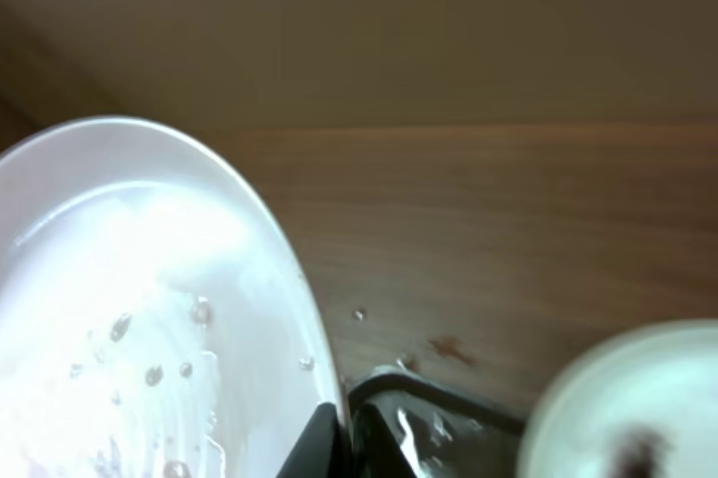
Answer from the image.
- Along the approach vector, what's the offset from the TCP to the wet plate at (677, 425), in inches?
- 4.4 inches from the fingertips.
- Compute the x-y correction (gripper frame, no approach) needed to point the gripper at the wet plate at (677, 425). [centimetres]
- Go 16.7 centimetres right and 11.0 centimetres down.
